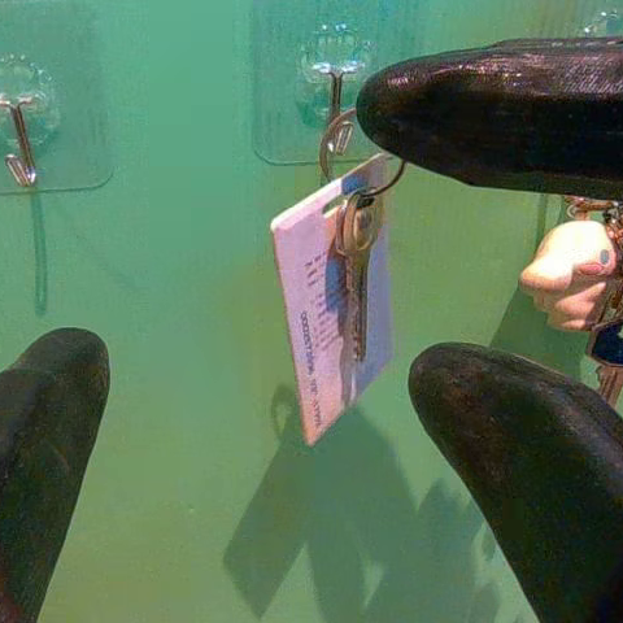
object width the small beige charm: 3 centimeters.
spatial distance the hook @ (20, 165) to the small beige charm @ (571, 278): 19 centimeters.
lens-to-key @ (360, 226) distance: 15 centimeters.
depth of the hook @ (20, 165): 18 centimeters.
